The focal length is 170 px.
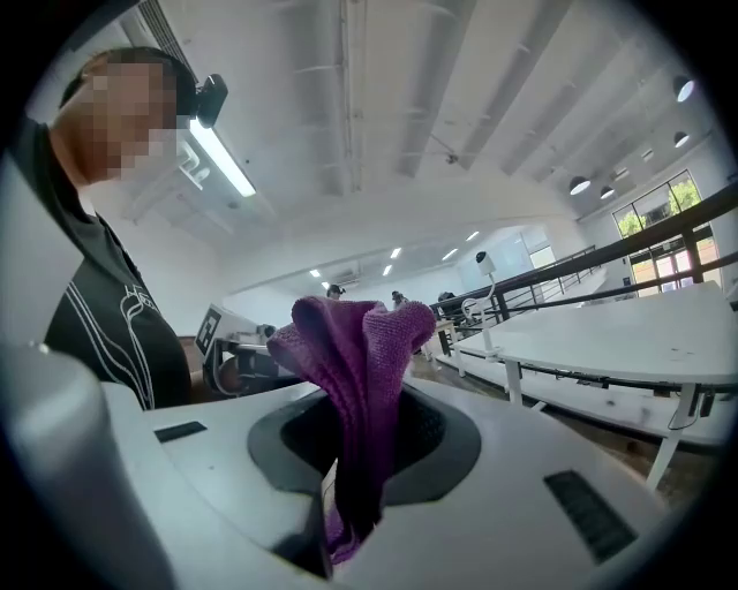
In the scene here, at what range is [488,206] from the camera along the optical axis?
3357mm

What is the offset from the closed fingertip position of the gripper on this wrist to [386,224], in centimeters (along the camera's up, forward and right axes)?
(129.6, 298.5, 34.5)

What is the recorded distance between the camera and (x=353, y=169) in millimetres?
2563

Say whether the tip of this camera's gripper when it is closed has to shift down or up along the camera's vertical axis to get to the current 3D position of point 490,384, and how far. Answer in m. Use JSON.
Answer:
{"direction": "down", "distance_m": 0.965}

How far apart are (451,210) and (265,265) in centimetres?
380.1

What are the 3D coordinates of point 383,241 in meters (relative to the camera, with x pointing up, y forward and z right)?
(0.894, 3.044, 0.265)

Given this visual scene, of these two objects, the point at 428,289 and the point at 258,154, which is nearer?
the point at 258,154

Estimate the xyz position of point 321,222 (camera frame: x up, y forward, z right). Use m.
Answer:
(1.258, 3.028, -0.871)

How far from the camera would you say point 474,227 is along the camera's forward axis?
3.348m

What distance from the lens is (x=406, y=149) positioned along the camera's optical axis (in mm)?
2544

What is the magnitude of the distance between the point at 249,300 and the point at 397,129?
4.482 metres

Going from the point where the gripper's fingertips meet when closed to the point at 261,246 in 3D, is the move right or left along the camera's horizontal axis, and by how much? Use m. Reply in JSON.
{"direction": "left", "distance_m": 2.010}

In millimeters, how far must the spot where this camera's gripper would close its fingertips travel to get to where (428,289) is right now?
7627

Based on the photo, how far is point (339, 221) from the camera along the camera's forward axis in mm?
3047

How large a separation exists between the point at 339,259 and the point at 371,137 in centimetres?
205.8

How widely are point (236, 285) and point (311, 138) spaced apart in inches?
108.40

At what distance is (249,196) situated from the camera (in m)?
2.198

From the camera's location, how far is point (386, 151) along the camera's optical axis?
2518 millimetres

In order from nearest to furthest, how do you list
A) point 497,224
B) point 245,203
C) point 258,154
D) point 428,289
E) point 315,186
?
point 258,154, point 245,203, point 315,186, point 497,224, point 428,289

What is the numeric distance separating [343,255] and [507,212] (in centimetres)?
412.3

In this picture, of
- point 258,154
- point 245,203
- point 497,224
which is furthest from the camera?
point 497,224

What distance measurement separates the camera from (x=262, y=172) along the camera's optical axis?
6.785 feet

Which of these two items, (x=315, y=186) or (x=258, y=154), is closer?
(x=258, y=154)

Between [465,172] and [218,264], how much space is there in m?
5.869

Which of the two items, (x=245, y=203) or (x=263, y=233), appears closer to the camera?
(x=245, y=203)

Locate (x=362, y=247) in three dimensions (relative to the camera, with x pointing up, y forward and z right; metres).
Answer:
(0.776, 3.003, -0.104)

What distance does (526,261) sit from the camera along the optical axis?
464.9cm
